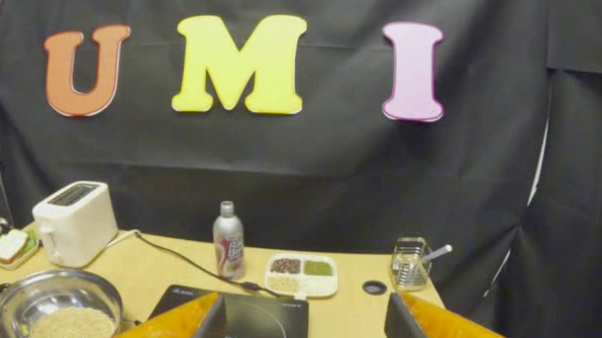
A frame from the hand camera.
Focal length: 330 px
The segment joining the point at (303, 114) and the divided dish seen at (301, 273) has a length of 43.9 cm.
The distance between the camera and the point at (200, 50) comes out to 77.9 cm.
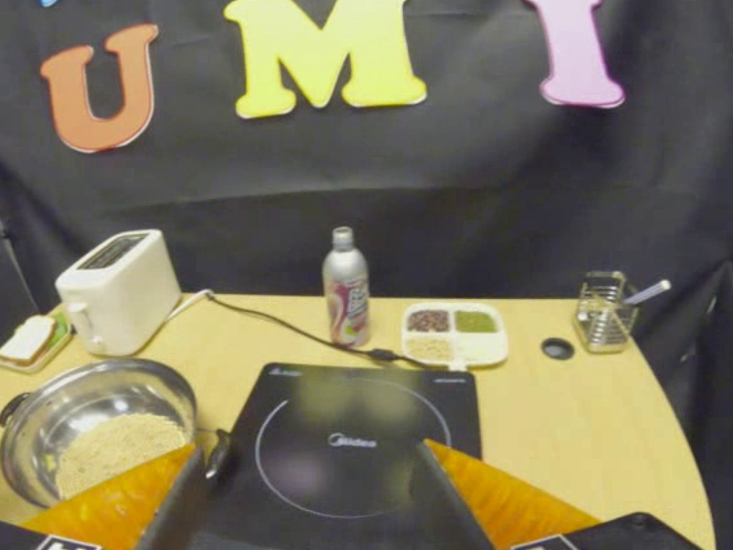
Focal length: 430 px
The segment joining the divided tray seen at (454, 330) and the point at (194, 81) has a length of 70.5 cm.
The distance between the camera and the point at (276, 454) comes out to 39.8 cm.
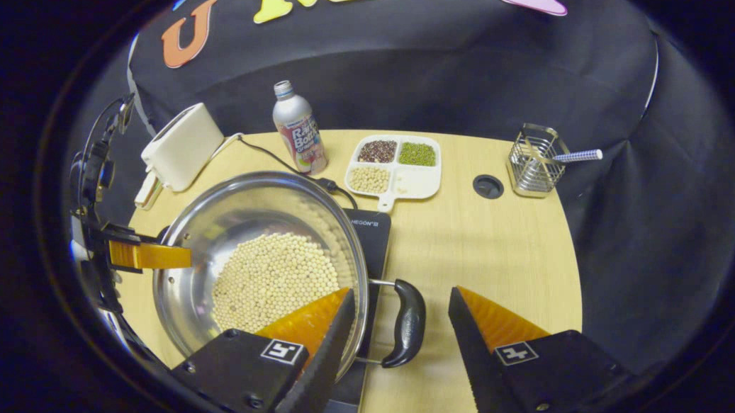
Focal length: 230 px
The segment joining the pot seen at (244, 210) and the cooktop seen at (373, 235) has a length of 16.9 cm.
The distance between the camera and the printed bottle seen at (297, 129) comes out to 33.1 cm.
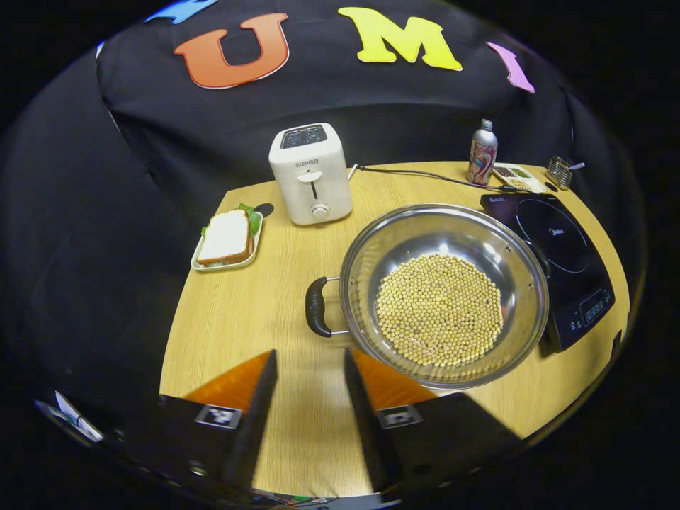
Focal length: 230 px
The segment joining the bottle seen at (483, 152) and the point at (170, 243) has a length of 88.5 cm.
The distance between the camera and the sandwich seen at (228, 239) comes out to 37.0 cm.
